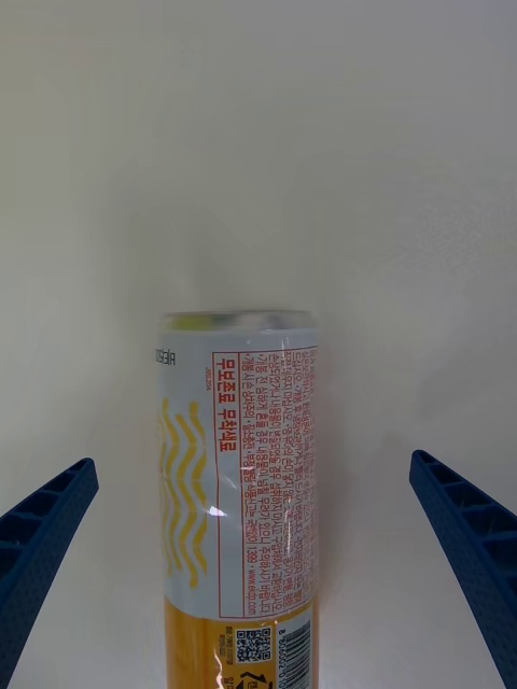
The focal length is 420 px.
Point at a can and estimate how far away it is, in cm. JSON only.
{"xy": [240, 506], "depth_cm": 11.9}
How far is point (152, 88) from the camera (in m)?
0.16
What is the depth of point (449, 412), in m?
0.15
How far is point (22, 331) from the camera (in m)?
0.18
